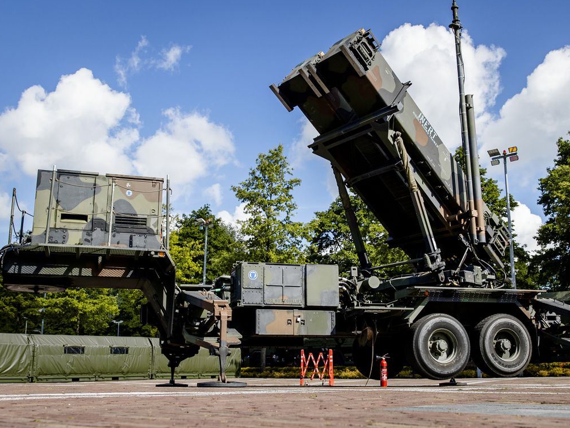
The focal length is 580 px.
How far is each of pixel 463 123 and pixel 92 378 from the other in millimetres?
17017

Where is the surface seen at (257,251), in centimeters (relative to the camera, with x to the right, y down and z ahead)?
(-113, 154, 2378)

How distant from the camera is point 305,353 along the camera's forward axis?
2538 cm

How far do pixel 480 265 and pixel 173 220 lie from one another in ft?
74.5

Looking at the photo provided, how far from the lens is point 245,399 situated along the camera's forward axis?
20.5ft

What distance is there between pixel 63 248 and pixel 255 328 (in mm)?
3517

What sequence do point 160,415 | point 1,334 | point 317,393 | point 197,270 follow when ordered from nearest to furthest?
point 160,415
point 317,393
point 1,334
point 197,270

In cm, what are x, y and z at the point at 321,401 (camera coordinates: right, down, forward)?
(36, 188, 581)

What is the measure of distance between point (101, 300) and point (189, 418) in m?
29.9

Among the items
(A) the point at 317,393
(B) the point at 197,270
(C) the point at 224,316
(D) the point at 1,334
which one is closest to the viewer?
(A) the point at 317,393

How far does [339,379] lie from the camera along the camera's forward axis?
20.2 meters

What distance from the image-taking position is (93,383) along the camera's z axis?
1760 cm

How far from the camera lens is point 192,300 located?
1015 cm

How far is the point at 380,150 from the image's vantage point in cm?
1069

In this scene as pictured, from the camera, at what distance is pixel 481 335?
10.6 m

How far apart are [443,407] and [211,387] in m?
5.37

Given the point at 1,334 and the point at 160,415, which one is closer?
the point at 160,415

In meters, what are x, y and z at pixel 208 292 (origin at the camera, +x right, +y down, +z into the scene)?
(-1.42, 1.46, 10.78)

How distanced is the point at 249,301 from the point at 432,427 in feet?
22.2

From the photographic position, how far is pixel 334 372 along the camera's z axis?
74.3ft

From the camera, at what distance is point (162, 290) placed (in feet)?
35.9

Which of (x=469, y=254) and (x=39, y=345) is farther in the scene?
(x=39, y=345)

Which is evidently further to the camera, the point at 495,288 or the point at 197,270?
the point at 197,270
